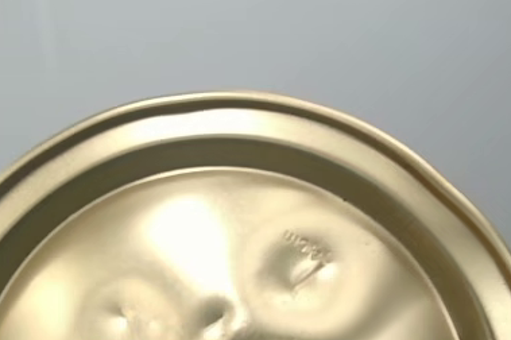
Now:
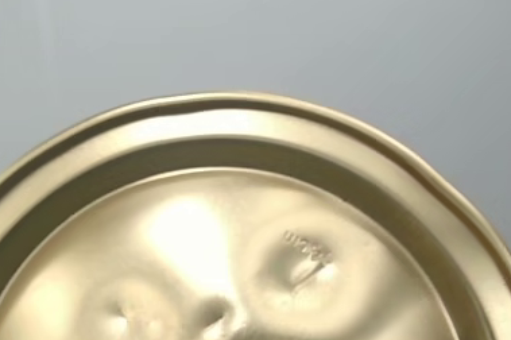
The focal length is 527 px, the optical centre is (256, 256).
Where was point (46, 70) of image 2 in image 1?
[45, 71]
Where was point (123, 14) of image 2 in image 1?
[122, 14]
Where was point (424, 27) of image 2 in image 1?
[423, 28]
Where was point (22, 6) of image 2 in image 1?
[21, 6]
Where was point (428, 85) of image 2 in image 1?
[427, 86]
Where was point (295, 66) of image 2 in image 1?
[295, 67]
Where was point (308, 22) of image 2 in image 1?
[307, 22]
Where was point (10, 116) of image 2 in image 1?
[9, 117]
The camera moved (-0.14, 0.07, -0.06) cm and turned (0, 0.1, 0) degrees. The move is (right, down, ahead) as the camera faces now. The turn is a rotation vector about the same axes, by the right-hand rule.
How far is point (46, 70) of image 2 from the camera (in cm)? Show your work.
In image 1: (45, 71)
Lens distortion: small
Without the rotation = (45, 71) rotated by (0, -0.1, 0) degrees = (44, 71)
Parallax in x = 44 − 46 = -2 px, too small to triangulate
Estimated depth ≈ 39.5 cm
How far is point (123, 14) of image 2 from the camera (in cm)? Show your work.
In image 1: (122, 14)
Lens distortion: small
Without the rotation = (122, 14) rotated by (0, -0.1, 0) degrees = (121, 14)
Parallax in x = 121 − 123 = -2 px, too small to triangulate
Estimated depth ≈ 39.4 cm
